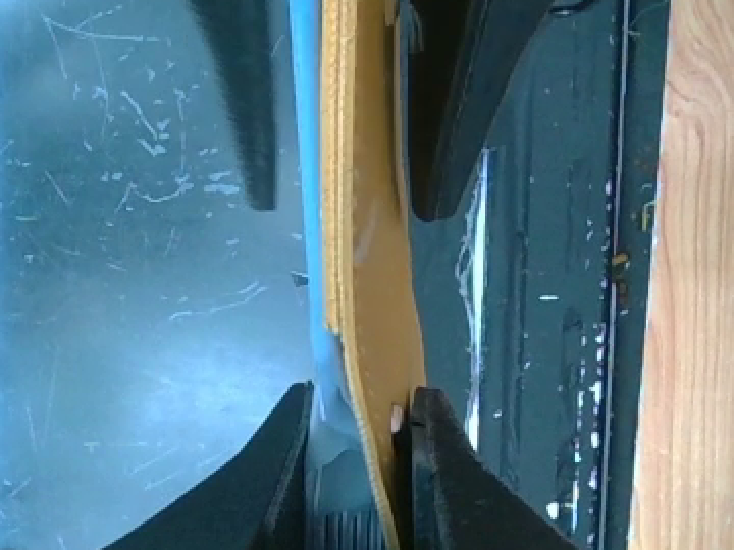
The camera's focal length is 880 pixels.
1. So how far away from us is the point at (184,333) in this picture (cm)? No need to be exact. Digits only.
54
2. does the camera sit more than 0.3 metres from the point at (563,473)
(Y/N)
Y.
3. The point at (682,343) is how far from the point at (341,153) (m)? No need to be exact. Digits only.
0.33
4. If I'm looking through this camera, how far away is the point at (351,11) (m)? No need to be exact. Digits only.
0.10
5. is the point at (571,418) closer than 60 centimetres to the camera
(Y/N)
Y.
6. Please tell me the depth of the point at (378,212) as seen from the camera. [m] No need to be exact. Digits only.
0.11
